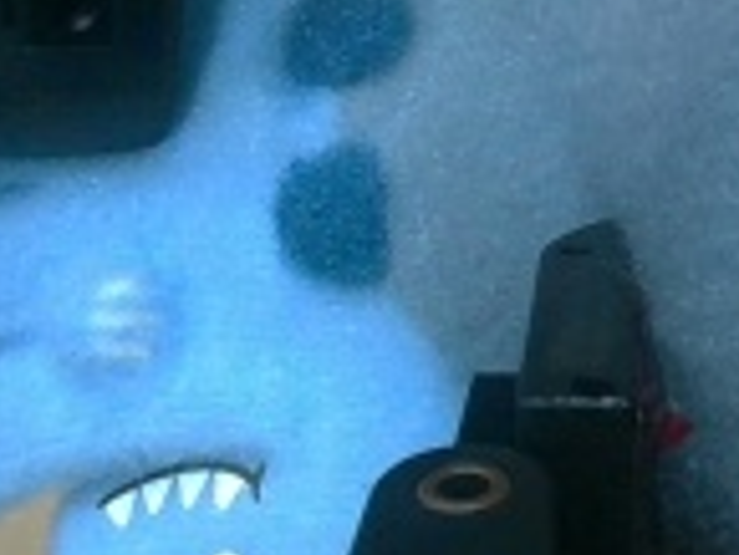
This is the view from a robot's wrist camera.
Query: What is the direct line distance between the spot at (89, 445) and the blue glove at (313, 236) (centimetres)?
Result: The distance is about 4.2 cm.
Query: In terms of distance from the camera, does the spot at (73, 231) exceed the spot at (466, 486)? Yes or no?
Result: yes
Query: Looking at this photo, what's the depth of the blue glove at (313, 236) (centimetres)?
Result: 10.6 cm.
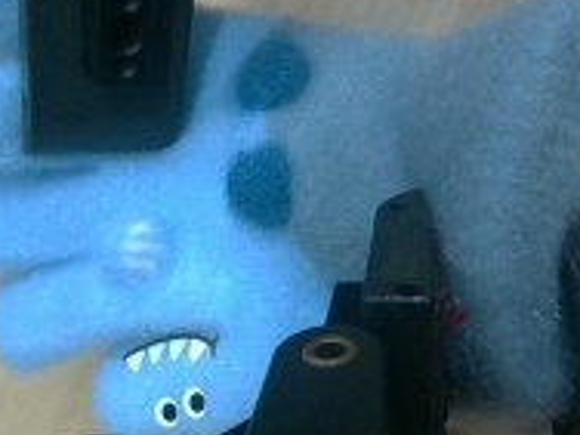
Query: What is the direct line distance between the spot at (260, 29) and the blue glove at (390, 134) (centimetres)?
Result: The distance is about 2.9 cm.
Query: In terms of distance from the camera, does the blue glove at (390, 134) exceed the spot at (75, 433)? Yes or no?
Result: no
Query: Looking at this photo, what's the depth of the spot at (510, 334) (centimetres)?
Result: 7.6 cm.
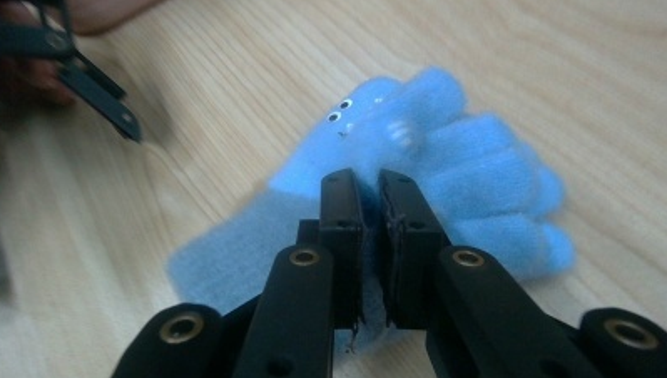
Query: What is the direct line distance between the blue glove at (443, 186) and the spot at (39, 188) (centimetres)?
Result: The distance is about 18.9 cm.
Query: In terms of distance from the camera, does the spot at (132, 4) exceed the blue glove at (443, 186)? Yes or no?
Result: yes
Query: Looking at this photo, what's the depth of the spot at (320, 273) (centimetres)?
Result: 6.8 cm.
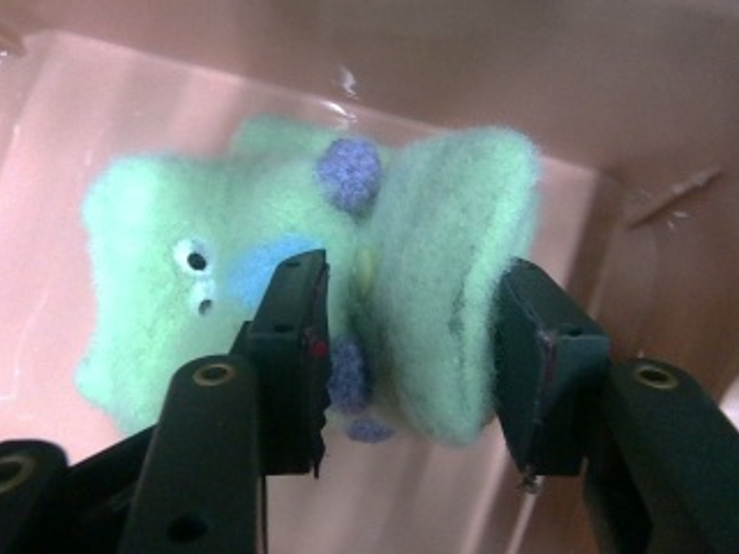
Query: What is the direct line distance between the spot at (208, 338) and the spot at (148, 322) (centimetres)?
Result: The distance is about 1.4 cm.
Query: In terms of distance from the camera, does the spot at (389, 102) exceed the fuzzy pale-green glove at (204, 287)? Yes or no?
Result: yes
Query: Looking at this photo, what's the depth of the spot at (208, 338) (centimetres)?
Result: 10.1 cm.
